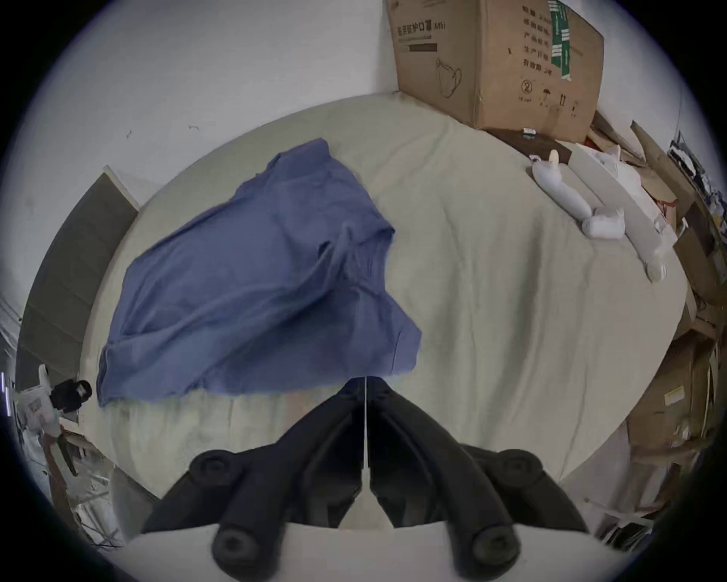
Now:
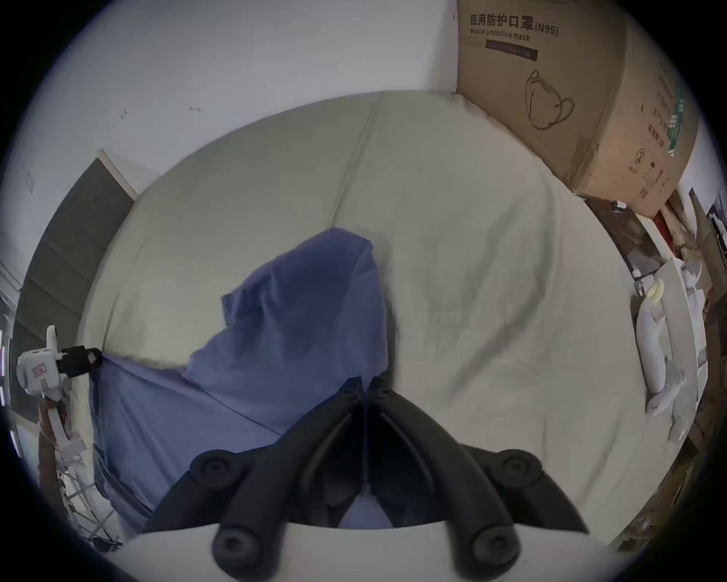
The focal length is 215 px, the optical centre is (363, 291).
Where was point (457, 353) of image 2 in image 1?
[374, 186]
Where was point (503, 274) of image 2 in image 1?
[401, 159]
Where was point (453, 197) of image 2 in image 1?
[375, 139]
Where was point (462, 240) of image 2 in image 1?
[377, 152]
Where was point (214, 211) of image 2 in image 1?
[227, 178]
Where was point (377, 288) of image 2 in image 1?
[329, 173]
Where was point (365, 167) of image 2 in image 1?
[324, 138]
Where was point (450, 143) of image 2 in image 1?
[379, 118]
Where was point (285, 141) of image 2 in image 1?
[271, 137]
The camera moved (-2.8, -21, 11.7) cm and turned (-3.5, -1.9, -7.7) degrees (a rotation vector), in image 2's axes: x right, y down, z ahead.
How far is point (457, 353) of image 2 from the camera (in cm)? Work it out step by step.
In image 1: (374, 186)
Lens distortion: too large to triangulate
Depth ≈ 15.3 cm
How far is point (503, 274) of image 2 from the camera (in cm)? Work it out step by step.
In image 1: (401, 159)
Lens distortion: too large to triangulate
Depth ≈ 17.6 cm
